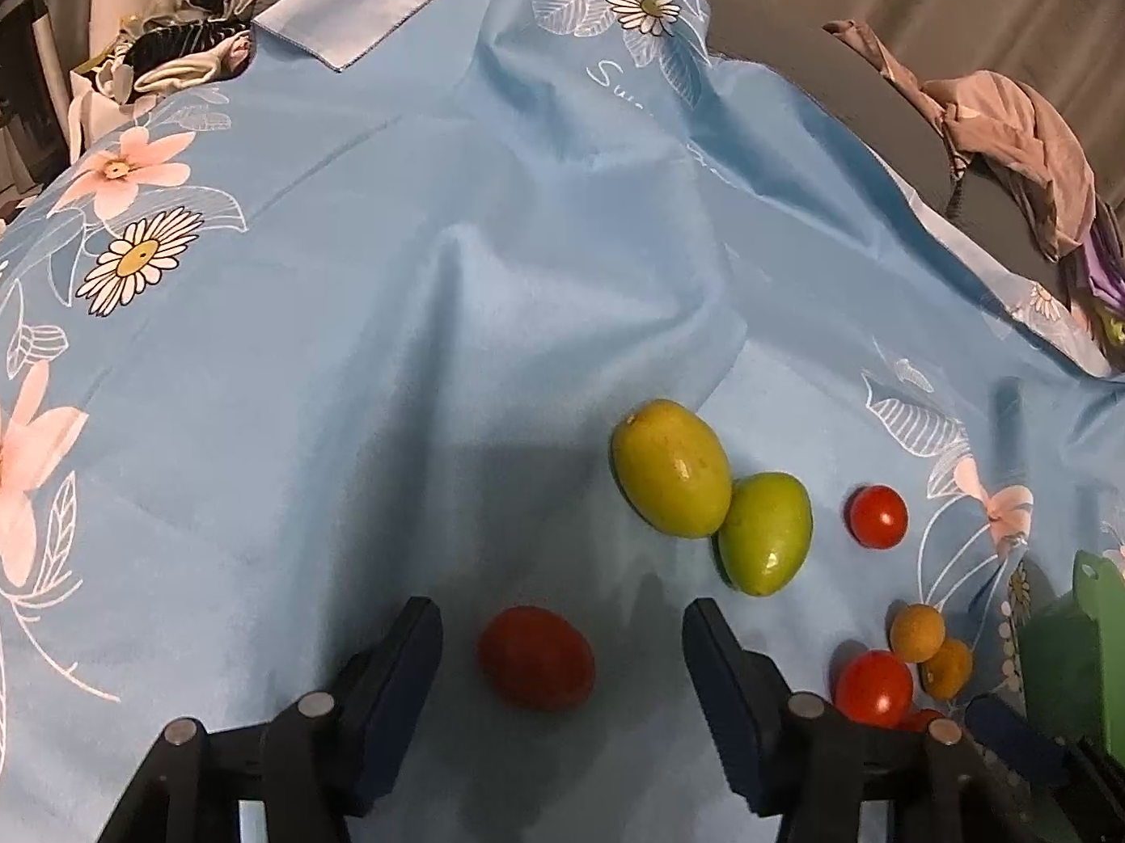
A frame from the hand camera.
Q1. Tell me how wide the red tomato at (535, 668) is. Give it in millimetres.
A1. 30 mm

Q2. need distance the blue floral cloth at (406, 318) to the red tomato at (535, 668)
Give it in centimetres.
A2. 10.4 cm

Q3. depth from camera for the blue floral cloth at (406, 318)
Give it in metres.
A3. 0.136 m

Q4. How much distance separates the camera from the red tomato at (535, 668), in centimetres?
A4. 11.1 cm

